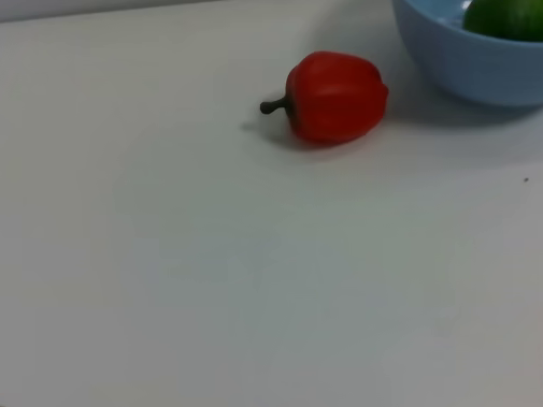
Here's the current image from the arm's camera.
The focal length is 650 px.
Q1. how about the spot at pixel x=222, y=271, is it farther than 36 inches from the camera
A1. No.

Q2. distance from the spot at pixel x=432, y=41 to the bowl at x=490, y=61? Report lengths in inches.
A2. About 1.7 inches.

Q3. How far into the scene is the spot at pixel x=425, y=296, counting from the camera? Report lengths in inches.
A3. About 16.3 inches.

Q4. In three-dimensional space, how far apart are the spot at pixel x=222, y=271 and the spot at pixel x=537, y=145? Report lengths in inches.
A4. About 10.5 inches.

